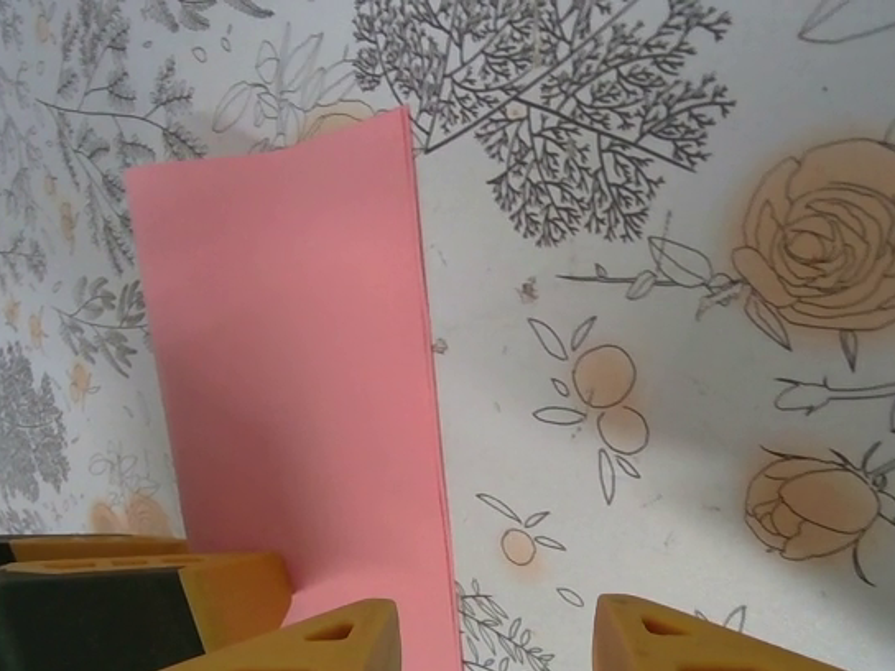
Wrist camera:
Relative to my fingers, the pink paper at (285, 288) is on my left.
The camera is separated from the pink paper by 16.4 centimeters.
For pointing at the pink paper, the required shift in the wrist image is up.
